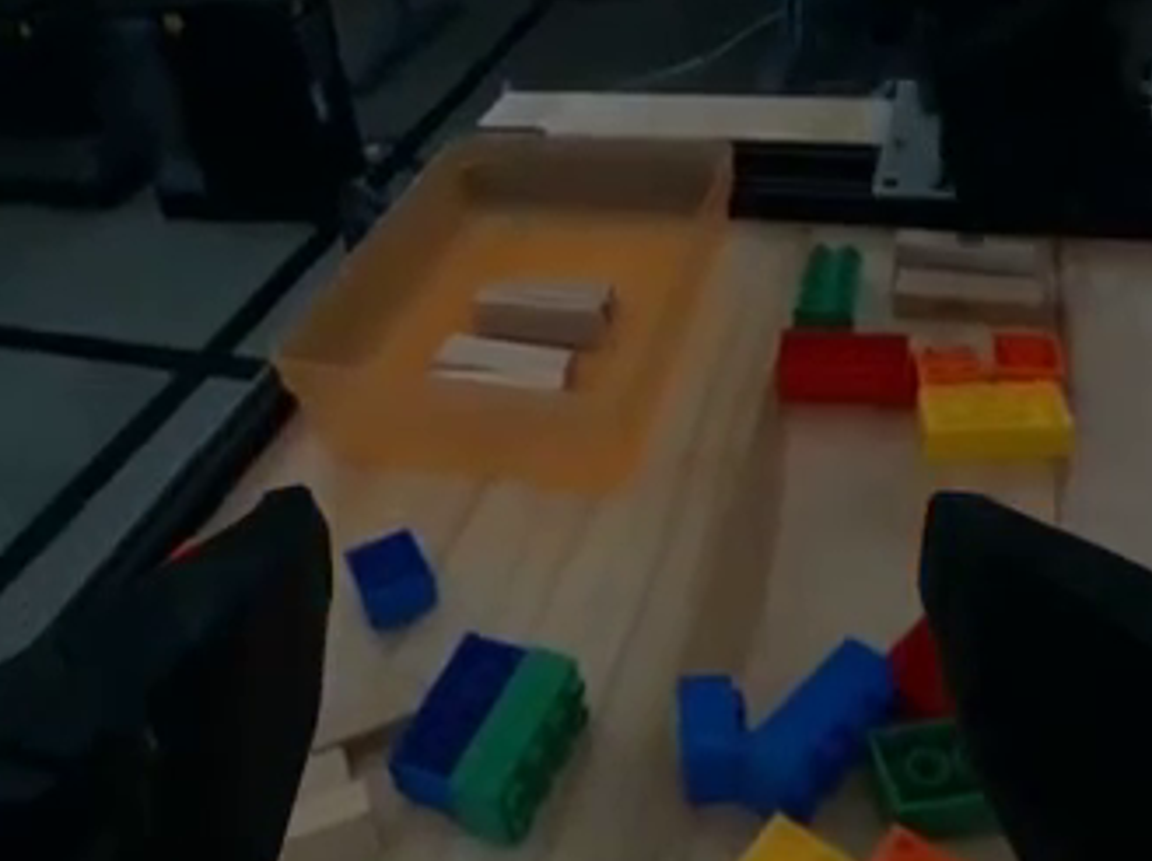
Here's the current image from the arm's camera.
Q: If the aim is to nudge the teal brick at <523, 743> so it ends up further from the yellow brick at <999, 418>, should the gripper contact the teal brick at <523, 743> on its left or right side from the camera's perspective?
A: right
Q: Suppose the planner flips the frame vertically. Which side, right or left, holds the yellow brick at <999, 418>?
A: right
